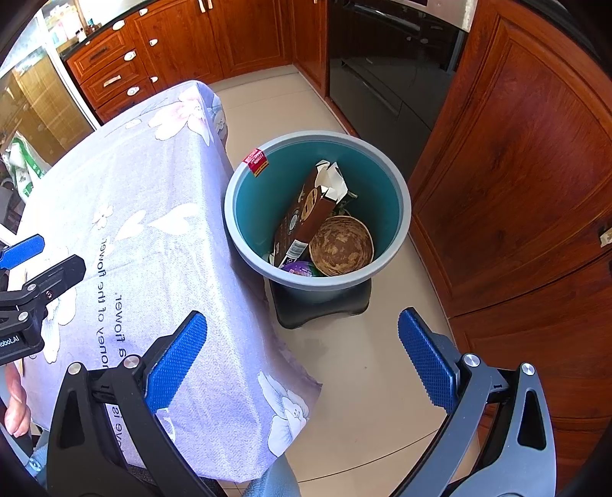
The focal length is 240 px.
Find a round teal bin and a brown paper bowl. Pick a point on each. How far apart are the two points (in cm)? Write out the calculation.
Round teal bin: pixel (258, 202), depth: about 37.5 cm
Brown paper bowl: pixel (340, 247), depth: about 38.9 cm
Difference across the image: about 15.4 cm
Depth difference = 38.9 - 37.5 = 1.4 cm
Straight-line distance = sqrt(difference across the image^2 + depth difference^2) = sqrt(15.4^2 + 1.4^2) = 15.5 cm
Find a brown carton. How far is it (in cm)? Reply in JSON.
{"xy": [324, 189], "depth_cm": 31.2}
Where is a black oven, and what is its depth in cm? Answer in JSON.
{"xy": [394, 56], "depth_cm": 38.4}
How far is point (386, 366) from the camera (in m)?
0.58
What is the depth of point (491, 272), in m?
0.35
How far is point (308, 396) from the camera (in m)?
0.31
